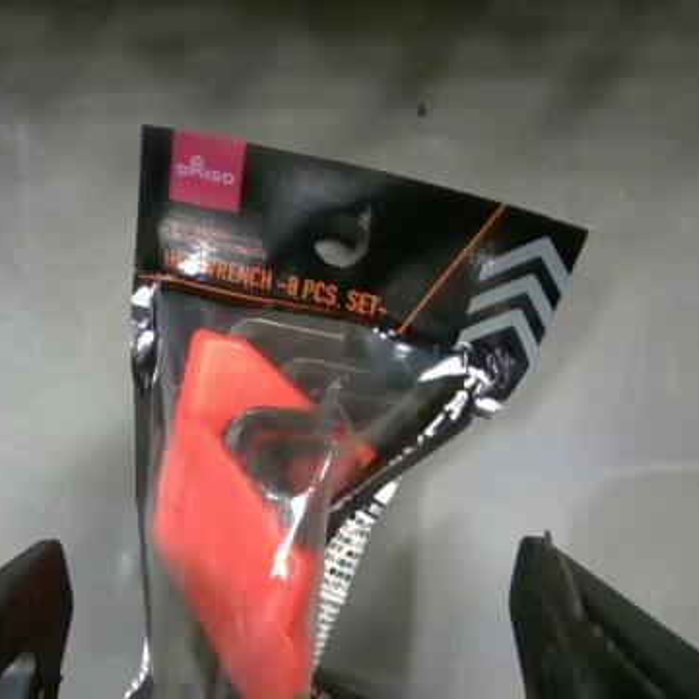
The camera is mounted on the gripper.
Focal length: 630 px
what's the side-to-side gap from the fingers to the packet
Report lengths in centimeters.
1.1 cm to the right
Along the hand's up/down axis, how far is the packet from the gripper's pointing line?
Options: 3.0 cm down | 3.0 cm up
3.0 cm up
